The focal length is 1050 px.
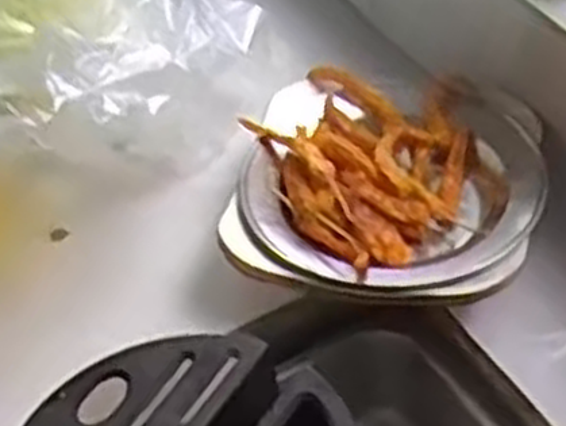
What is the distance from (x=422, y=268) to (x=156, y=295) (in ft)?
0.580

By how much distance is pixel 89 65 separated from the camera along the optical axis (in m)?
0.559

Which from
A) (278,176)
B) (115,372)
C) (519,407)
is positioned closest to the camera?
(115,372)

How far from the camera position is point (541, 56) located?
744 mm

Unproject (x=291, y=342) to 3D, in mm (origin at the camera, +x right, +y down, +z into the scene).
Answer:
(5, 80, 643)

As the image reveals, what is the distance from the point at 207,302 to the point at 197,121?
13.5cm

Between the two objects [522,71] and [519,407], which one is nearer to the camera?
[519,407]

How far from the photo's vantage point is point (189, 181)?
0.746 metres

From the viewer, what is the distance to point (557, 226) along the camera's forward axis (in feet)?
2.189

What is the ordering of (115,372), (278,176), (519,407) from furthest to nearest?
(278,176) → (519,407) → (115,372)

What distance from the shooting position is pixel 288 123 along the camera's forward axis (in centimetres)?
71.6

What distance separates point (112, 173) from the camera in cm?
72.4

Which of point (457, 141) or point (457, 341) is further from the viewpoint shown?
point (457, 141)

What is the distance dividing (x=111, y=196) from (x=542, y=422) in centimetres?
32.6

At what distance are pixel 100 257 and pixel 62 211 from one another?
0.150ft

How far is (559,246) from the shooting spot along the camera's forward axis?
665 millimetres

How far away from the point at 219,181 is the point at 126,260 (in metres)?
0.095

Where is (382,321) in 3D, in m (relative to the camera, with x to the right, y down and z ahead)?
(0.062, 0.067, 0.648)

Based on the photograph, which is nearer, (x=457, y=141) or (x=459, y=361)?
(x=459, y=361)

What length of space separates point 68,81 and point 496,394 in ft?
0.981

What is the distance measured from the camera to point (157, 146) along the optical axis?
72.9 cm

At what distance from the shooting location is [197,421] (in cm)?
50.9

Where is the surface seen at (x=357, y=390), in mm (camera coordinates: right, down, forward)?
(51, 122, 717)
